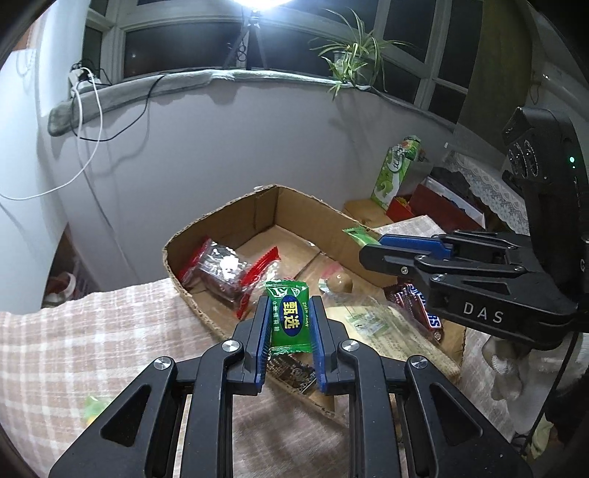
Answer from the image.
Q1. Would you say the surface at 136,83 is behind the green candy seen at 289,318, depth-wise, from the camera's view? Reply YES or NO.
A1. YES

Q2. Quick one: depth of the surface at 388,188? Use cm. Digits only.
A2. 79.5

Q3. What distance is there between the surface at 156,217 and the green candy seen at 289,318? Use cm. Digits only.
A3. 57.0

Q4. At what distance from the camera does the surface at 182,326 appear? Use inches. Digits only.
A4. 7.1

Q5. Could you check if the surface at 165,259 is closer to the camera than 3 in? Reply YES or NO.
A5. NO

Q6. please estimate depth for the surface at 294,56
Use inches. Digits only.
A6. 17.5

